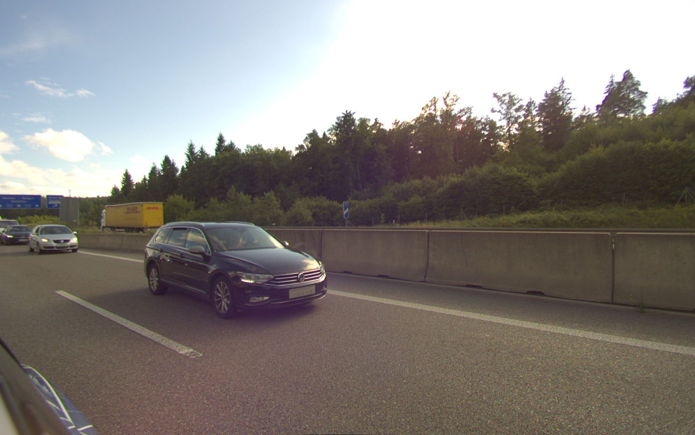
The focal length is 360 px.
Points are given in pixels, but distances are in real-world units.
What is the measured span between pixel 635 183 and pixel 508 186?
9.31 metres

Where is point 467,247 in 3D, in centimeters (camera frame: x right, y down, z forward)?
(274, 66, 787)

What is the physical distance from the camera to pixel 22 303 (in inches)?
271

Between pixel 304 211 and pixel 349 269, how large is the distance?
3444cm

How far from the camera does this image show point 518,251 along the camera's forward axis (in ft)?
23.6

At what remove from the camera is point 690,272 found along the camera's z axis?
5569 millimetres

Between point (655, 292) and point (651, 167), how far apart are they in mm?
29758

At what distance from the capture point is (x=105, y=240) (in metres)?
21.7

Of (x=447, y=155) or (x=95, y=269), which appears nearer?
(x=95, y=269)

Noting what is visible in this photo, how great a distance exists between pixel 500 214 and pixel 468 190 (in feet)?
17.6

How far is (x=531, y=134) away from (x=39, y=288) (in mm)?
65747

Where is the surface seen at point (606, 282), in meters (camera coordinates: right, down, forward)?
(4.53, 1.11, 6.19)

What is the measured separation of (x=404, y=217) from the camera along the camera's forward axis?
4255 cm

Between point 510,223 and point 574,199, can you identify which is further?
point 574,199

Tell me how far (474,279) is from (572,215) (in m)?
22.4

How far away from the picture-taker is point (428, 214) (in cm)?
4199

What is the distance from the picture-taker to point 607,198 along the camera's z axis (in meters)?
29.4

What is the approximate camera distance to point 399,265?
29.3ft

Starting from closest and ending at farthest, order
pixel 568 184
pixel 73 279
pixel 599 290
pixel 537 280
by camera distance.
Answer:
pixel 599 290 → pixel 537 280 → pixel 73 279 → pixel 568 184

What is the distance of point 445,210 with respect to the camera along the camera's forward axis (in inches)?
1571

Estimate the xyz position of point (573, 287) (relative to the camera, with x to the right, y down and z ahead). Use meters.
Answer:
(4.13, 1.24, 6.45)

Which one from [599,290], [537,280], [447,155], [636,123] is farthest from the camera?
[447,155]

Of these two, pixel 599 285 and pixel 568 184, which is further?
pixel 568 184
